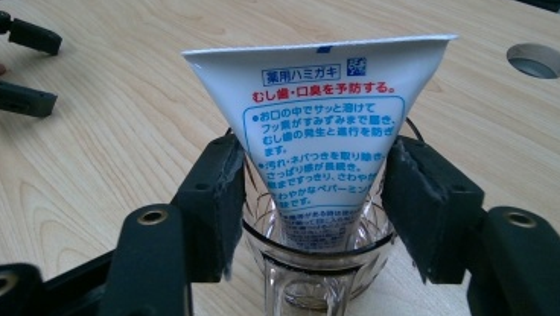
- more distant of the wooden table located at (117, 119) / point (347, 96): The wooden table located at (117, 119)
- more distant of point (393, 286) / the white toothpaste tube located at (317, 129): Point (393, 286)
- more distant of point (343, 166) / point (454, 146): Point (454, 146)
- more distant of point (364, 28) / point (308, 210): Point (364, 28)
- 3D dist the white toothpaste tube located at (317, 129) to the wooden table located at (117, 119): 257mm
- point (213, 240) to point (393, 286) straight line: 147mm
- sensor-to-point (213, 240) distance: 76mm
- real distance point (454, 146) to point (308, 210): 197mm
